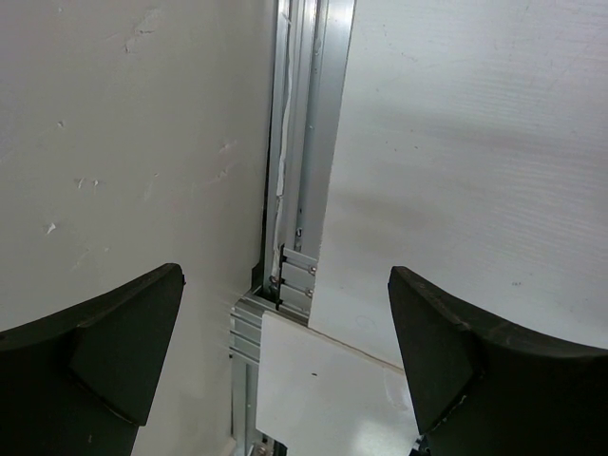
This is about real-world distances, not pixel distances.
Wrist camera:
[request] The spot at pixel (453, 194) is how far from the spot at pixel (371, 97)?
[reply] 9.0 cm
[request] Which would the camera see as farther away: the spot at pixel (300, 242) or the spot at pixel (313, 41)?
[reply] the spot at pixel (300, 242)
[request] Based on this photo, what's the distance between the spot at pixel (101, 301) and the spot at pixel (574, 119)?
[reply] 25.5 cm
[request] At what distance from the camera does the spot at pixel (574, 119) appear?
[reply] 21.3 cm
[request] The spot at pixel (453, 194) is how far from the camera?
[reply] 26.3 cm
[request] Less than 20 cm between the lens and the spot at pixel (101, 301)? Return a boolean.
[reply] true
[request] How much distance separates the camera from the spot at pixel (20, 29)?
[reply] 15.5 cm
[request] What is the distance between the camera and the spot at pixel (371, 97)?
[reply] 26.2 cm
